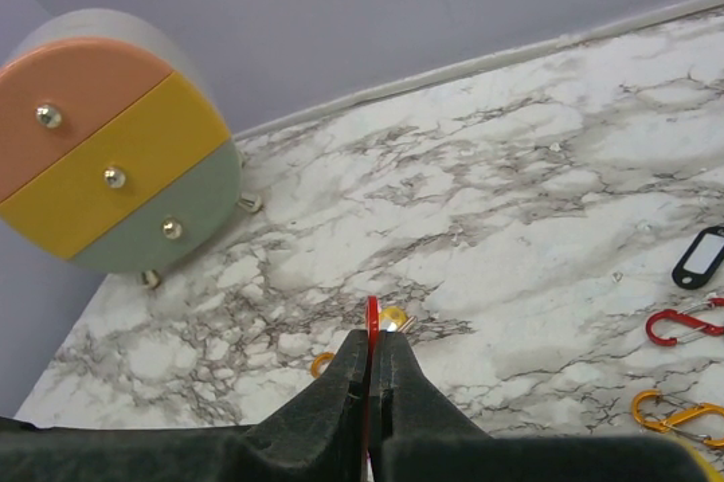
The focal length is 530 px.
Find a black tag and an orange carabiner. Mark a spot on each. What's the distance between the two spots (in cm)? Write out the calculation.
Black tag: at (712, 246), depth ≈ 32.7 cm
Orange carabiner: at (691, 411), depth ≈ 27.7 cm
Difference across the image ≈ 9.9 cm
Depth difference = 32.7 - 27.7 = 5.0 cm
Straight-line distance = √(difference across the image² + depth difference²) = √(9.9² + 5.0²) = 11.1 cm
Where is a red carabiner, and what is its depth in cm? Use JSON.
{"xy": [683, 317], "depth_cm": 30.7}
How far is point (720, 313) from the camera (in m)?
0.305
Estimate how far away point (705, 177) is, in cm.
36.5
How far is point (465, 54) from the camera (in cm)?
62.1
